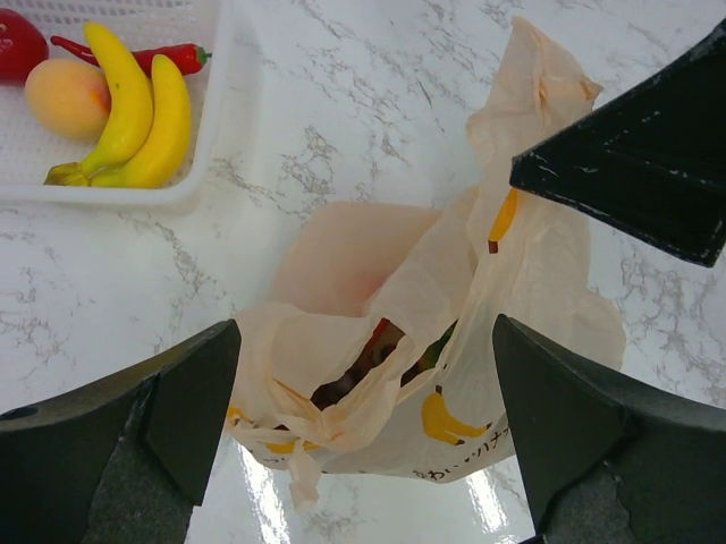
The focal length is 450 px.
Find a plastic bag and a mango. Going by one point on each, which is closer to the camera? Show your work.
Plastic bag: at (387, 252), depth ≈ 47.4 cm
Mango: at (66, 91), depth ≈ 41.6 cm
Compare the depths: 41.6 < 47.4
Answer: mango
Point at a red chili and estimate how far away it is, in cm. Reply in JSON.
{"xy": [190, 57], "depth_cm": 48.0}
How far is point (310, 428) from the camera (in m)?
0.231
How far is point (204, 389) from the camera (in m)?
0.123
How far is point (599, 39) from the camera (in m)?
0.612
